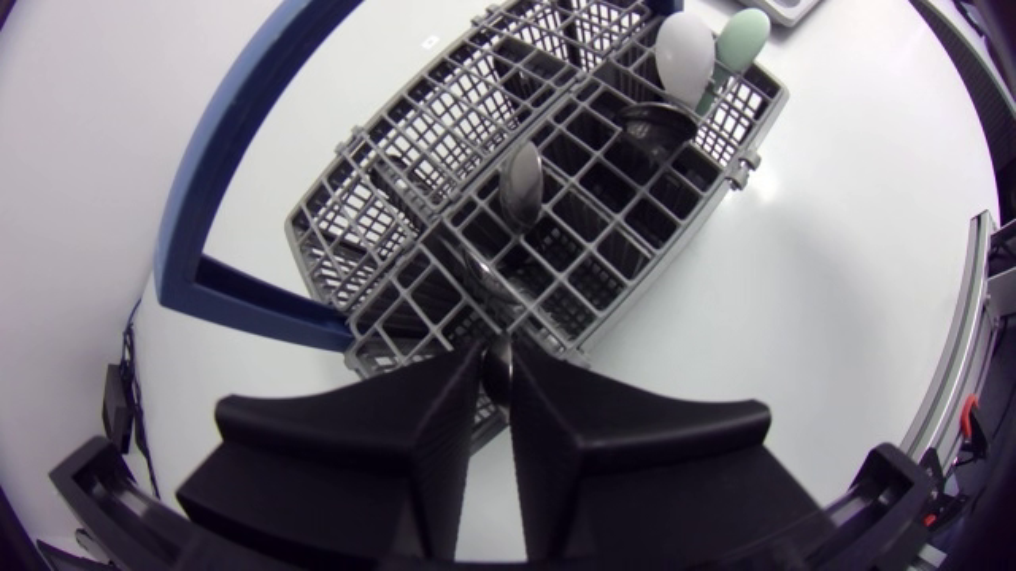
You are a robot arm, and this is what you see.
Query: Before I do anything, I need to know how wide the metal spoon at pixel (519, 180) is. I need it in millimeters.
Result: roughly 14 mm
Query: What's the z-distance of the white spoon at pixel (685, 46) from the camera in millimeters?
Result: roughly 98 mm
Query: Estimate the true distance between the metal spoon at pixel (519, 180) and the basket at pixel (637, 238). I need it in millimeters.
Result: roughly 45 mm
